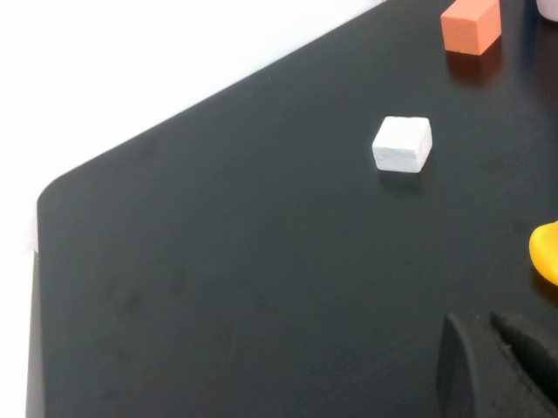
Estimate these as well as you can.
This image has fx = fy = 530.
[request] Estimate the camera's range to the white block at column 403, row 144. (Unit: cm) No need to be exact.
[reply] approximately 39 cm
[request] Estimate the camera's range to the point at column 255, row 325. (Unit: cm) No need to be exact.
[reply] approximately 35 cm
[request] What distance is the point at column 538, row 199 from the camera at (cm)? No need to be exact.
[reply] approximately 35 cm
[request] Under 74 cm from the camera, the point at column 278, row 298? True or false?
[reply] true
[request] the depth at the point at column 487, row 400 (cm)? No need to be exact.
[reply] approximately 7 cm
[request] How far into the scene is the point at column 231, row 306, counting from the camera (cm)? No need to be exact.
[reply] approximately 37 cm
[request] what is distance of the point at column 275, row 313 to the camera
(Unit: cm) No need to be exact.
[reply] approximately 36 cm
